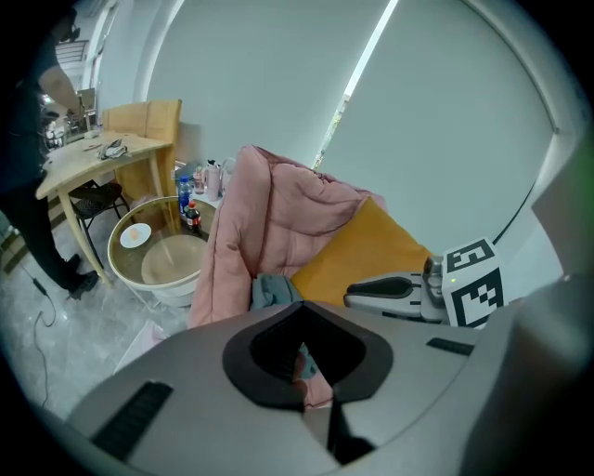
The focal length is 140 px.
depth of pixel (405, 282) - 6.7 inches
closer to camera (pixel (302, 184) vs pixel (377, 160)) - pixel (302, 184)
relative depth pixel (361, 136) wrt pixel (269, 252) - 3.7 inches
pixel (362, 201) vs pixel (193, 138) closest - pixel (362, 201)
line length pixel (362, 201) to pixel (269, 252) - 17.3 inches
